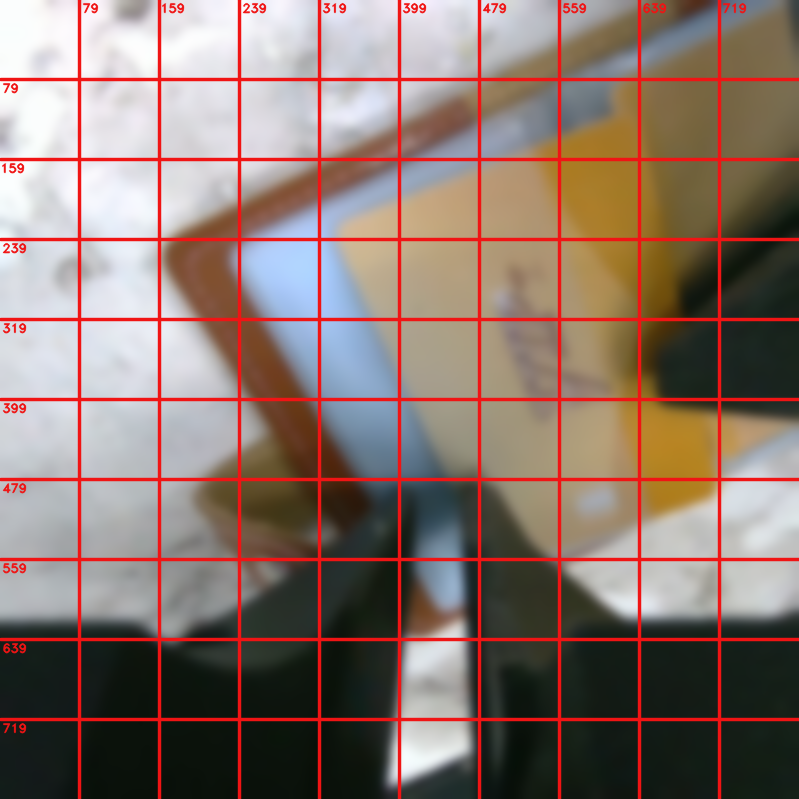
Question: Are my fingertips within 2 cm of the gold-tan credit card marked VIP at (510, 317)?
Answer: no

